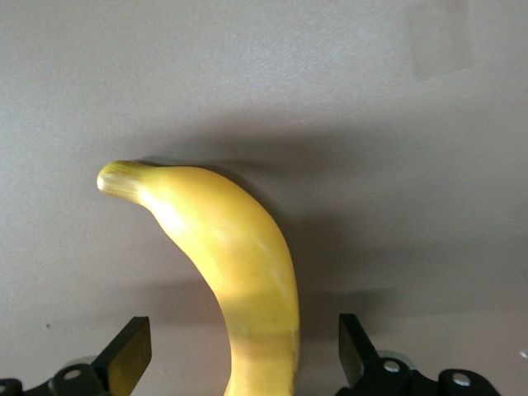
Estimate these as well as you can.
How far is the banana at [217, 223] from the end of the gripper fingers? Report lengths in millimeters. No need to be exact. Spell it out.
Sixty-five millimetres.
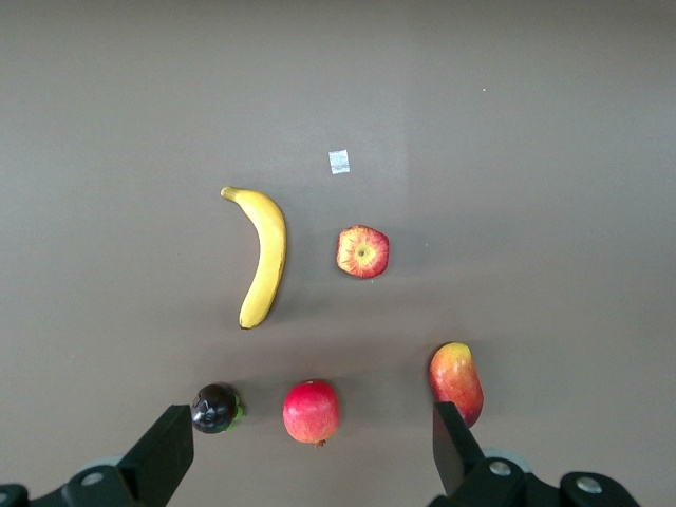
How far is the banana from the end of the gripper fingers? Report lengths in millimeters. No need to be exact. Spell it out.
Three hundred ninety-one millimetres.
